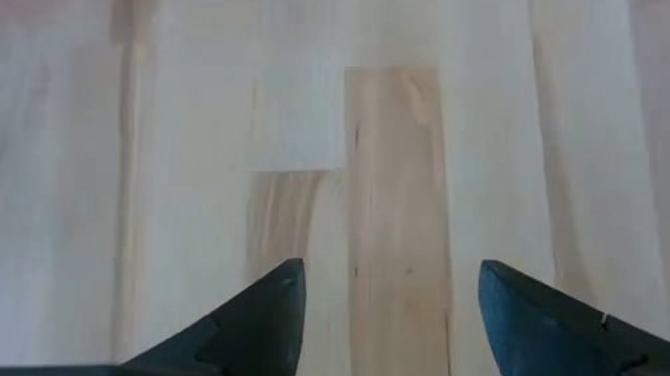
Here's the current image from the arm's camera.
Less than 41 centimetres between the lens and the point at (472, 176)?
yes
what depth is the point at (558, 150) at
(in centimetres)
Approximately 18.5 centimetres.
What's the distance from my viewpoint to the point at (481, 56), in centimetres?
Looks like 19.6 centimetres.
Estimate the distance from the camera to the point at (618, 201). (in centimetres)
It's about 17.9 centimetres away.
